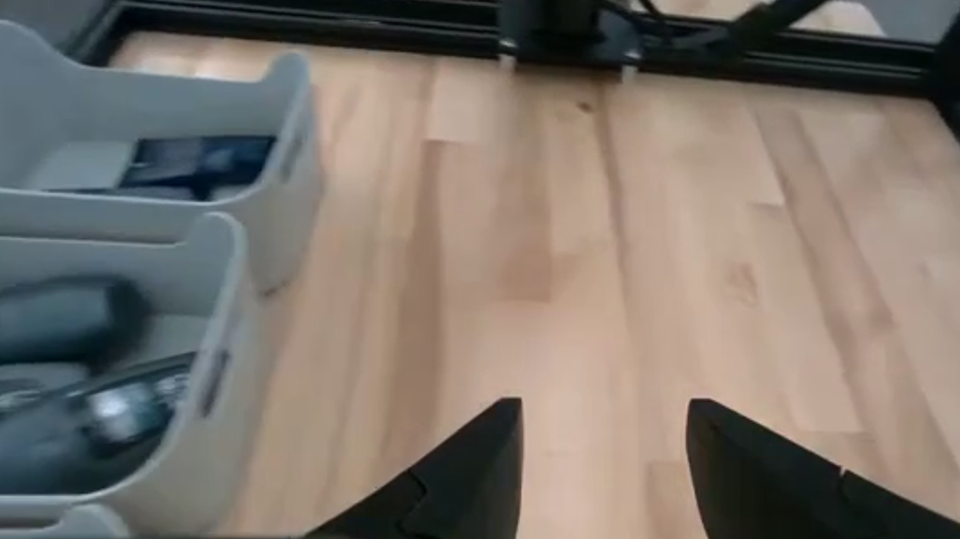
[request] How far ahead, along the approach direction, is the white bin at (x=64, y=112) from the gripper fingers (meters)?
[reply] about 0.300 m
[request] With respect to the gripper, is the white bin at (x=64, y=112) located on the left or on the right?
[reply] left
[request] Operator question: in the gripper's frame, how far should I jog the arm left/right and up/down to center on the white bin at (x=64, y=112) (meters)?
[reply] 0.328 m to the left, 0.060 m up
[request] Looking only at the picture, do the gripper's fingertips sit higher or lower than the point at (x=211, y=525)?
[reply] higher
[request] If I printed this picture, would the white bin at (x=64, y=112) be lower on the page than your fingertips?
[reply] no
